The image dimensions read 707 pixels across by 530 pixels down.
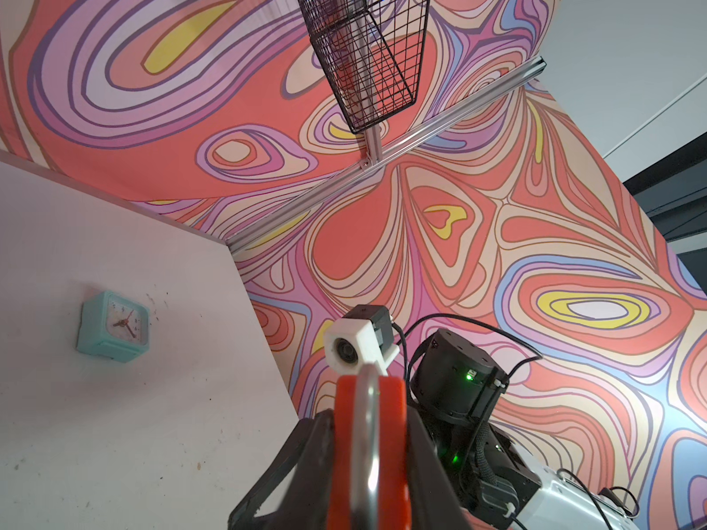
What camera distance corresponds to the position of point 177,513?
336 mm

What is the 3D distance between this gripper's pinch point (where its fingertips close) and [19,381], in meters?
0.340

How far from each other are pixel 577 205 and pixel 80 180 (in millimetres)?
990

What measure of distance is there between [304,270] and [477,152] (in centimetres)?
54.5

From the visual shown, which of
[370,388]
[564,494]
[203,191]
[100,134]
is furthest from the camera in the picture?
[203,191]

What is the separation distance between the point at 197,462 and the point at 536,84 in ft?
3.487

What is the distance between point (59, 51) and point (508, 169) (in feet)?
2.730

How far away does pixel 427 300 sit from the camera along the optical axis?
28.82 inches

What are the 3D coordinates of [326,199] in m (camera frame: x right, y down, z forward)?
(-0.073, -0.169, 0.821)

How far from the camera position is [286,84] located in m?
0.497

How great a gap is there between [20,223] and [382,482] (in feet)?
1.509

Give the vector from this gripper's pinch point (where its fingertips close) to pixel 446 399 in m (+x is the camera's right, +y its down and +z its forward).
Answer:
(0.079, 0.060, 0.162)

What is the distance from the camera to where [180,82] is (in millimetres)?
413

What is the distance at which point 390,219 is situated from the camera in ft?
2.567

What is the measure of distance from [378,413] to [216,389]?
0.487 meters

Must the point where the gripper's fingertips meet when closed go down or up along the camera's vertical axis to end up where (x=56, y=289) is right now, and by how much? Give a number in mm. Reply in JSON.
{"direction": "up", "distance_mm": 25}

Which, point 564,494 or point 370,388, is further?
point 564,494

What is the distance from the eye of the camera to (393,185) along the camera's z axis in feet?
2.612

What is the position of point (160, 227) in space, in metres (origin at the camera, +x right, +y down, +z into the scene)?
(-0.351, -0.065, 0.554)

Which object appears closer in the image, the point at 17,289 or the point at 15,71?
the point at 17,289

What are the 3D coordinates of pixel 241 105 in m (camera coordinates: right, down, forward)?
(-0.183, -0.245, 0.491)

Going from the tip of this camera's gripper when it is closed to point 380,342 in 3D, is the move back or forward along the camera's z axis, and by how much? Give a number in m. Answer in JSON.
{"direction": "forward", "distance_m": 0.114}

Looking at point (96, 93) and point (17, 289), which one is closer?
point (17, 289)

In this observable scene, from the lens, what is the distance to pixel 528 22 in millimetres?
653

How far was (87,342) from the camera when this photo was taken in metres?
0.321

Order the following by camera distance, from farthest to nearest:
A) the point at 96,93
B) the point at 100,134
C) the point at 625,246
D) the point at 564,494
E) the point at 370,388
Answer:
the point at 625,246, the point at 100,134, the point at 96,93, the point at 564,494, the point at 370,388

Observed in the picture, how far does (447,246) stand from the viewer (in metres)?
0.743
